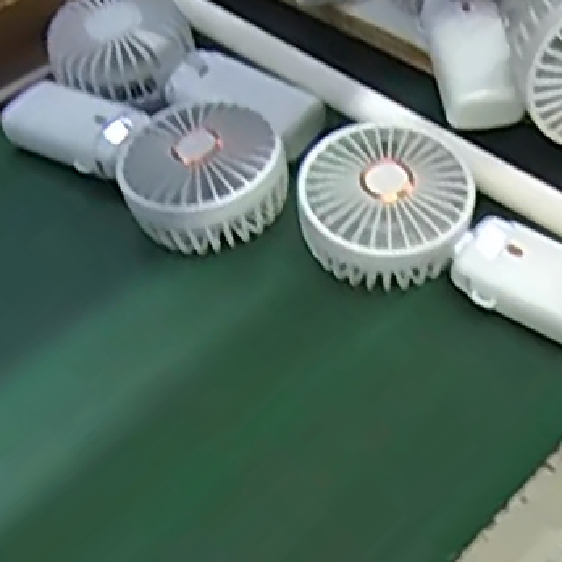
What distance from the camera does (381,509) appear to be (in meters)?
0.551

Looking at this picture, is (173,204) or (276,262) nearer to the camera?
(173,204)

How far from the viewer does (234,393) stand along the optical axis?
0.563 metres

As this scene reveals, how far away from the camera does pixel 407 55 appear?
0.577m

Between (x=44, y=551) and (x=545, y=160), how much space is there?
344mm

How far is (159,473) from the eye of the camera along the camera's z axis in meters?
0.560

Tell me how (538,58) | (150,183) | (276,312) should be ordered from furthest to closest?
(276,312)
(150,183)
(538,58)

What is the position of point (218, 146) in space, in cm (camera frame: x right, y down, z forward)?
(-3.3, -7.2, 51.7)

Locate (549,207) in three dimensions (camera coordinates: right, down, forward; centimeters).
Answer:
(13.8, -3.8, 48.8)

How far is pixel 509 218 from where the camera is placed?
1.608 feet

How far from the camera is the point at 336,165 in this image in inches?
19.17

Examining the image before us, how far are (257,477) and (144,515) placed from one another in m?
0.067

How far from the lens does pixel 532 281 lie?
0.453 m

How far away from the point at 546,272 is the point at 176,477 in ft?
0.803

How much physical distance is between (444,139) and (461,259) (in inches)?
3.01

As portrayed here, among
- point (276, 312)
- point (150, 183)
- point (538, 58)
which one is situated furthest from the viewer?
point (276, 312)

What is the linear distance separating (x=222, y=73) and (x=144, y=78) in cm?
4.7

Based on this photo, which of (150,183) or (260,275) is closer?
(150,183)

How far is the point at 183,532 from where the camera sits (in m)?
0.559

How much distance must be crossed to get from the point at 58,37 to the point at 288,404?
10.25 inches

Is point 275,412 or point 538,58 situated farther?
point 275,412

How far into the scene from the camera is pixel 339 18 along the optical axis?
0.609 m

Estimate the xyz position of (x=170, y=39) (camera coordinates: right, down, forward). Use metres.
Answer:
(-0.066, -0.146, 0.587)
